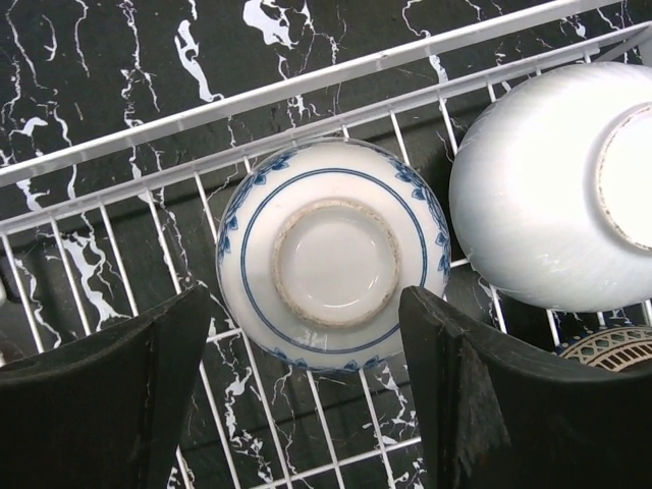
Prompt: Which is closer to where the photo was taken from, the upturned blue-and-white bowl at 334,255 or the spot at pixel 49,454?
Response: The spot at pixel 49,454.

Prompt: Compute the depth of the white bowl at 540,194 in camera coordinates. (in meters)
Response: 0.157 m.

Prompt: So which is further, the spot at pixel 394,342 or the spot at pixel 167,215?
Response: The spot at pixel 167,215.

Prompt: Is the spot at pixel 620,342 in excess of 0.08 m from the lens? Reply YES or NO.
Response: YES.

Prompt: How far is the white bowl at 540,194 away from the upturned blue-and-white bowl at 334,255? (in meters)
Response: 0.085 m.

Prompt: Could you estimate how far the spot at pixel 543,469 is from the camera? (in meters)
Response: 0.061 m.

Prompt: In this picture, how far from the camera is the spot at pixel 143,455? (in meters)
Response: 0.092 m.

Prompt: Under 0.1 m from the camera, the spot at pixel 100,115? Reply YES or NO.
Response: NO.

